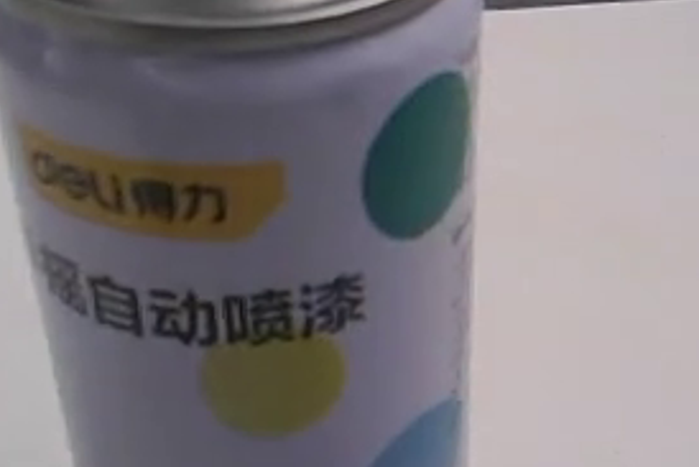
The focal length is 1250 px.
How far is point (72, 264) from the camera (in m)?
0.14
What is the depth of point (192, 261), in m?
0.14
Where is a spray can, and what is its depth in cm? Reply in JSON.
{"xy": [233, 37], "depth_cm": 12.6}
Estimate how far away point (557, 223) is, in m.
0.33
